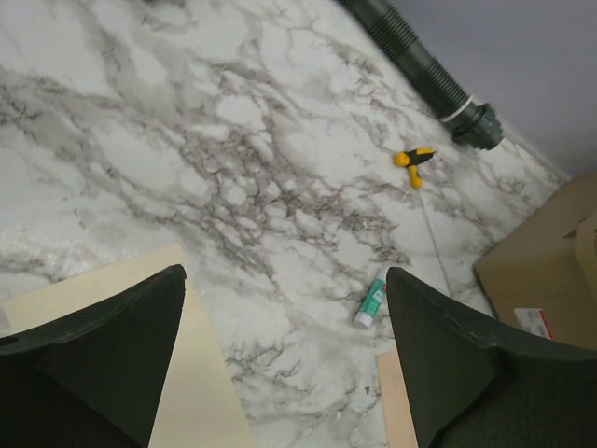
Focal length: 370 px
### checking depth order, point [504, 382] or point [495, 199] nearer the camera?
point [504, 382]

### What distance separates point [508, 108] from point [230, 204] (cm)?
56.8

### Is point [508, 108] further back in the scene than point [230, 204]? (yes/no)
Yes.

### Out of point [185, 221] and point [342, 302], which is closer in?
point [185, 221]

### Estimate the camera's range to point [43, 260]. [cm]
29.5

